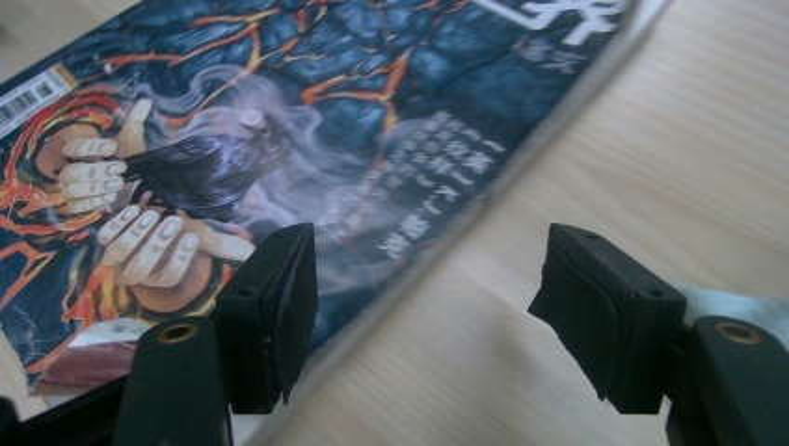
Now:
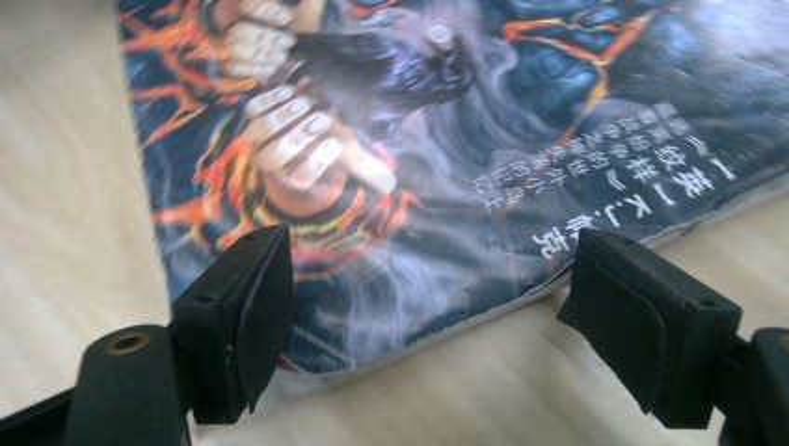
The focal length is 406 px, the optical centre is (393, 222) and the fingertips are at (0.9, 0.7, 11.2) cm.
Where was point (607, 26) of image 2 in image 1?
[380, 70]
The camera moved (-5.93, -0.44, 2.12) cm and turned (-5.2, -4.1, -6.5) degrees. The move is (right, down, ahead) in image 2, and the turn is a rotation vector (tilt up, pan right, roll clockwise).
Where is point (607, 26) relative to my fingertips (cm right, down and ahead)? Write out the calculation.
Match in image 1: (380, 70)
Lens distortion: small
Corrected for the turn = (380, 70) rotated by (5.2, 4.1, 6.5) degrees = (429, 27)
Disparity in x = 429 - 607 = -178 px
Pixels from centre = 429 - 393 = 36 px
Depth = (focal length * move right - pixels from centre * move ahead) / disparity = (406 * (-5.93) - 36 * 2.12) / (-178) = (-2407.58 - 76.32) / (-178) = -2483.9 / (-178) = 14.0 cm
Right of the camera = (x - centre x) * depth / focal length = (607 - 393) * 14.0 / 406 = 7.4 cm
Down from the camera = (y - centre y) * depth / focal length = (26 - 222) * 14.0 / 406 = -6.8 cm
From the fingertips = (right, down, depth) - fingertips = (7.4, -6.8, 14.0) - (0.9, 0.7, 11.2) = (6.5, -7.5, 2.8) cm
If I closed now, would that point be between the fingertips? no
